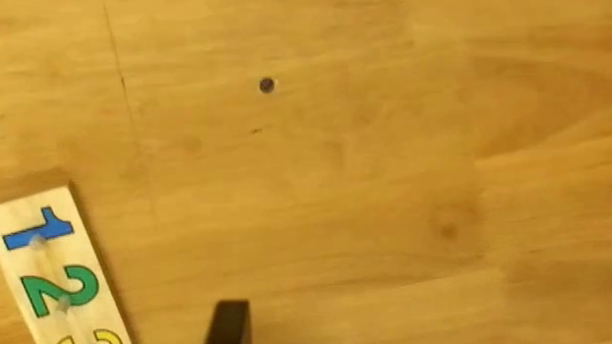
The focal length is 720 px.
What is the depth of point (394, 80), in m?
0.43
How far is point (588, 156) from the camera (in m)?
0.47
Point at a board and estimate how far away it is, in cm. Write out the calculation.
Pixel: (35, 226)
Endpoints: (21, 315), (106, 279)
Size in pixels = sqrt((106 - 21)**2 + (315 - 279)**2) = 92 px
Physical size ~ 5.5 cm
Distance = focal length * physical size / size in pixels = 720 * 5.5 / 92 = 43.0 cm
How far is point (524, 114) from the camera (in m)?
0.45
